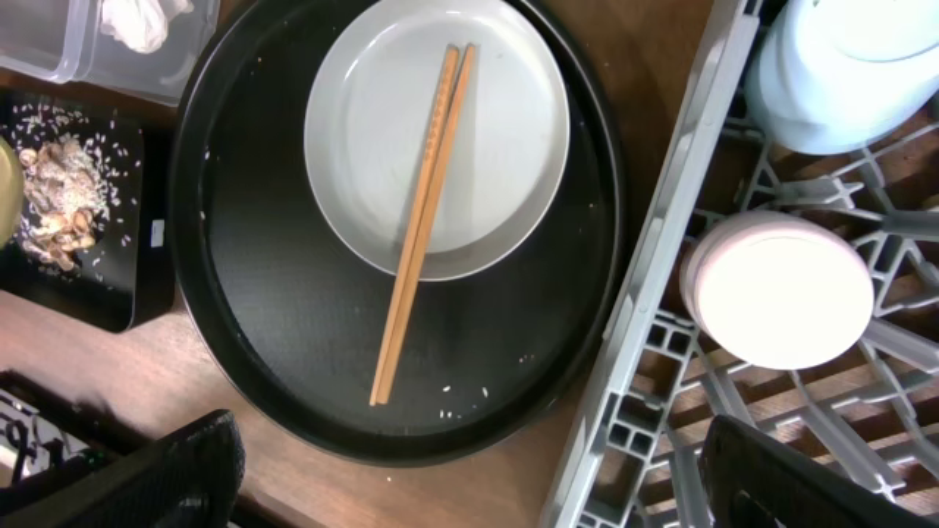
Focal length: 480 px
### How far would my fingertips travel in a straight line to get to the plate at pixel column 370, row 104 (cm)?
29.4 centimeters

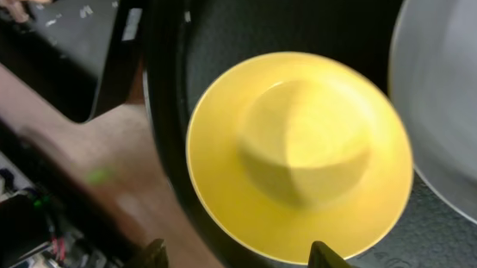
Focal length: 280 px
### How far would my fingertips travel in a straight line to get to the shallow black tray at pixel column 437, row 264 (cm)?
16.0 centimeters

